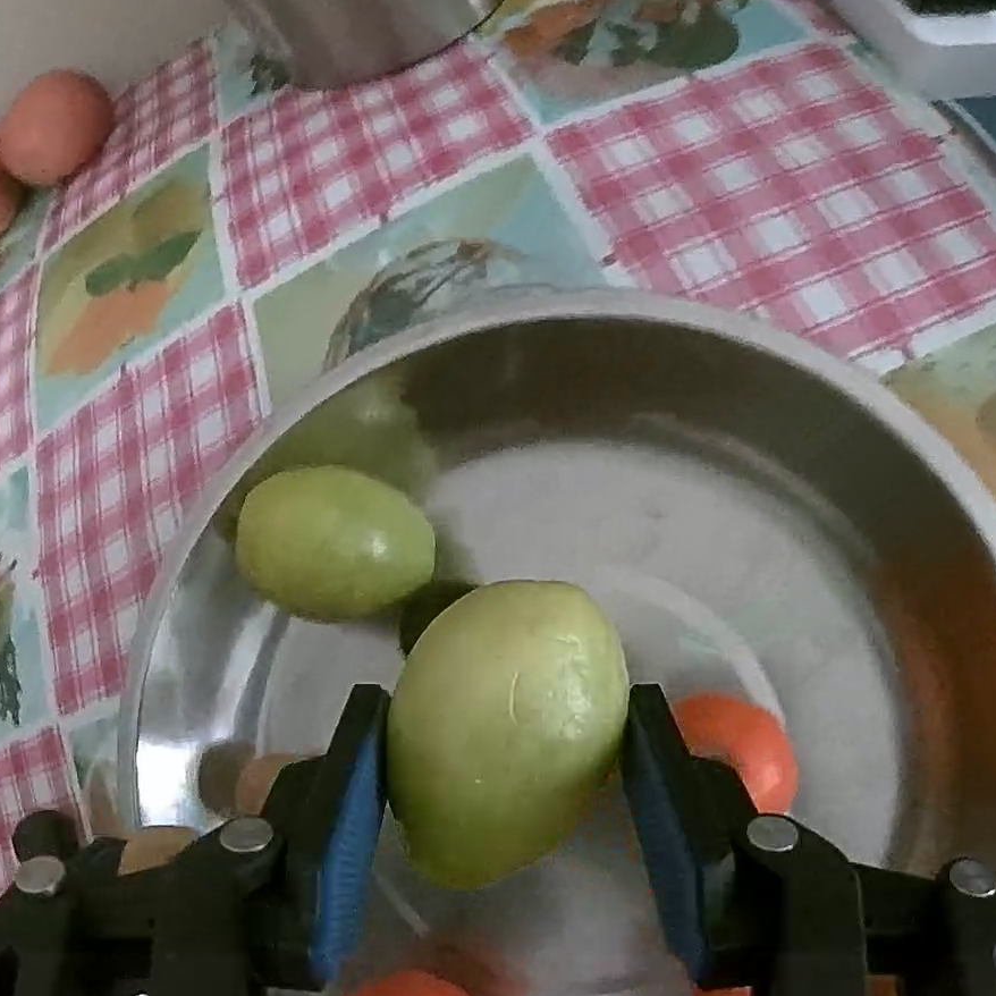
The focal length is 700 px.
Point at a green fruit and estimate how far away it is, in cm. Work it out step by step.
Location: (512, 695)
Opposite edges: (387, 734), (622, 734)
Size in the image = 622 - 387 = 235 px
Actual size ~ 3.7 cm
Distance = focal length * actual size / size in the image = 700 * 3.7 / 235 = 11.0 cm
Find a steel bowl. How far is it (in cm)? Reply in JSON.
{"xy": [776, 537], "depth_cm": 16.4}
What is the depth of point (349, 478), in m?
0.169
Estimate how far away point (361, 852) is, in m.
0.091
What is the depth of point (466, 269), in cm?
21.4
